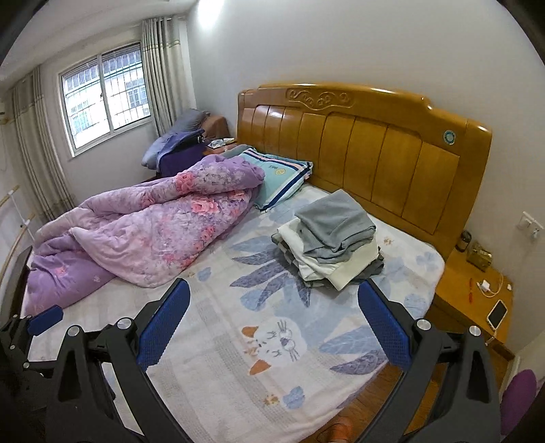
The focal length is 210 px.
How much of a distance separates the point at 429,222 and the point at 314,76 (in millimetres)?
992

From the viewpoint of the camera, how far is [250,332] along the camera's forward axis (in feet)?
1.878

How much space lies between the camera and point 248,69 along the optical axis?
1.430 m

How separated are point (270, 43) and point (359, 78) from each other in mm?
783

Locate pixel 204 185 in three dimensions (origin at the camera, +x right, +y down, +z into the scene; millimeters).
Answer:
(-298, -159, 883)

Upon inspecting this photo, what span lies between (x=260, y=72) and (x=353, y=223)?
1.401 m

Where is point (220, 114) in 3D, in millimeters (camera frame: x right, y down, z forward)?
(-611, -1255, 2186)

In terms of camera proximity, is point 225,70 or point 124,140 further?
point 124,140

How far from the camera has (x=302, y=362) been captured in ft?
1.583

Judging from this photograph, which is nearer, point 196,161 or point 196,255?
point 196,255

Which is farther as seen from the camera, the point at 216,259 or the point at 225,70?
the point at 225,70

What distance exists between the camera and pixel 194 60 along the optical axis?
6.977ft

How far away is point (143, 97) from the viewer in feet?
7.474

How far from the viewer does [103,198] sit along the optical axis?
103.9 cm

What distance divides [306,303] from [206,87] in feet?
8.697

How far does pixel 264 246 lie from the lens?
87.8cm

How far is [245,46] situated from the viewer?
4.289 feet

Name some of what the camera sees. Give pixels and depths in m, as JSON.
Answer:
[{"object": "bed", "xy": [218, 344], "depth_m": 0.537}, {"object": "quilt", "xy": [146, 232], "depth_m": 0.820}, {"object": "headboard", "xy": [368, 153], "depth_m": 0.843}, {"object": "clothes", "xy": [332, 245], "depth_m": 0.665}]
